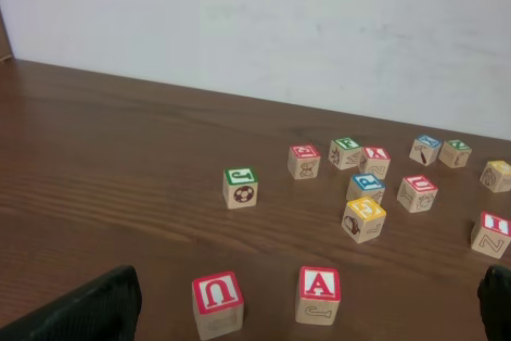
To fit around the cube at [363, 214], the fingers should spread 4.8 cm.
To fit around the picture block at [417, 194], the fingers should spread 4.0 cm.
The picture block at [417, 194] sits 39.1 cm from the camera.
